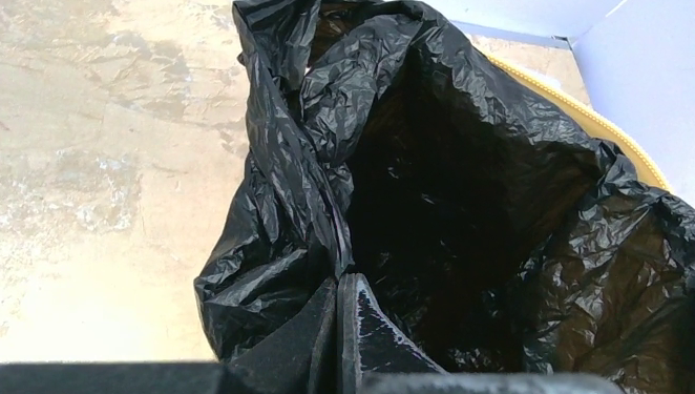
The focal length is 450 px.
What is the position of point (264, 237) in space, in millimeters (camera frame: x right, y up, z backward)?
(-30, -15, -162)

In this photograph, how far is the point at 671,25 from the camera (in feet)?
2.265

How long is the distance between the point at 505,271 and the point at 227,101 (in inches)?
14.33

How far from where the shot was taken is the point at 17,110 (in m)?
0.436

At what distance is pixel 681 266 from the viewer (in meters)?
0.215

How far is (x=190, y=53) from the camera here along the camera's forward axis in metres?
0.525

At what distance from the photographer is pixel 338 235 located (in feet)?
0.479

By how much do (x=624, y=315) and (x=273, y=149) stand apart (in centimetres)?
20.4

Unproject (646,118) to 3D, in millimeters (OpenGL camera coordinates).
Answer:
(501, 132, -729)

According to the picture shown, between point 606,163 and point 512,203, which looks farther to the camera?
point 512,203

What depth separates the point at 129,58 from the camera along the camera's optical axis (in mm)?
496

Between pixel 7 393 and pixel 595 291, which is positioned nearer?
pixel 7 393

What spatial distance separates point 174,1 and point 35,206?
0.922 ft

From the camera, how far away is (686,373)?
8.67 inches

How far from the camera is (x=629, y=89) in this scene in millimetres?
755

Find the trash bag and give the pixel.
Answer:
(422, 214)

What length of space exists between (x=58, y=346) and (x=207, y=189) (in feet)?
0.614
